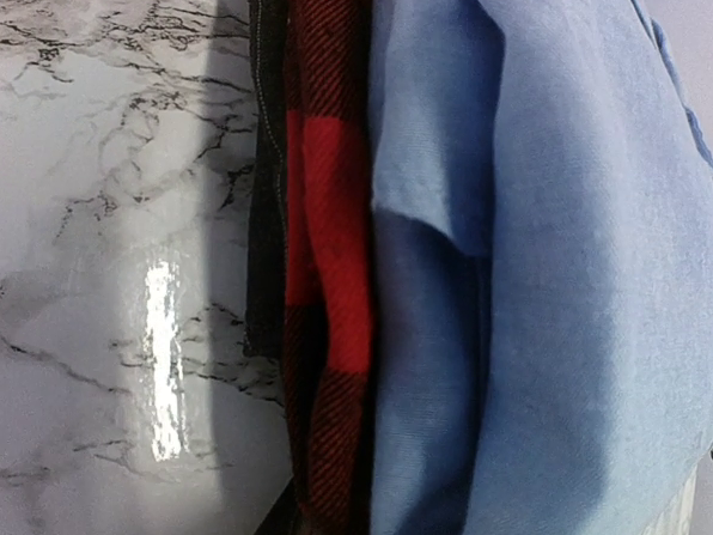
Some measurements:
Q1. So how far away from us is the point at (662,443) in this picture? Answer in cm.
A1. 5.6

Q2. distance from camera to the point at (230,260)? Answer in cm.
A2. 9.6

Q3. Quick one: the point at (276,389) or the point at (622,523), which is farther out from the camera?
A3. point at (276,389)

